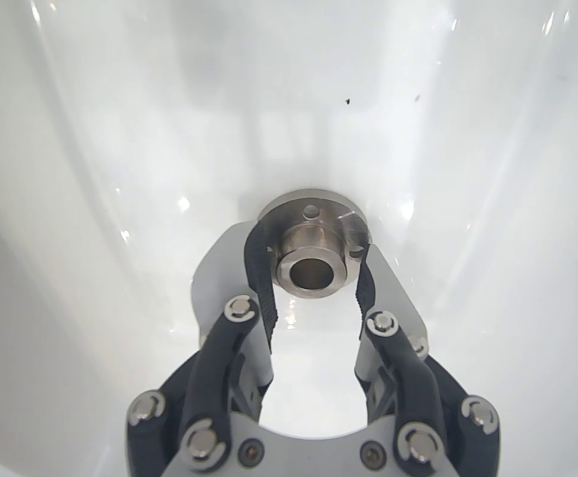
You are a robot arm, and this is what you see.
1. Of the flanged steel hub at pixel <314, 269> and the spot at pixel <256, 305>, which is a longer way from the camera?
the flanged steel hub at pixel <314, 269>
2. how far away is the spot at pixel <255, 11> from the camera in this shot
0.091 metres
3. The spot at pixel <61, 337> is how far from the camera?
0.186 metres
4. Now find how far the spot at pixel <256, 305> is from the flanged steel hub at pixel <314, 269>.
0.047 metres
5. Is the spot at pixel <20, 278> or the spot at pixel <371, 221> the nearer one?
the spot at pixel <371, 221>
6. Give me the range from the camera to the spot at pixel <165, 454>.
0.063 metres
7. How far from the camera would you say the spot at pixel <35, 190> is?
0.132 metres
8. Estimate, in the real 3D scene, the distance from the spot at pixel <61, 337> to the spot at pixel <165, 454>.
0.172 metres
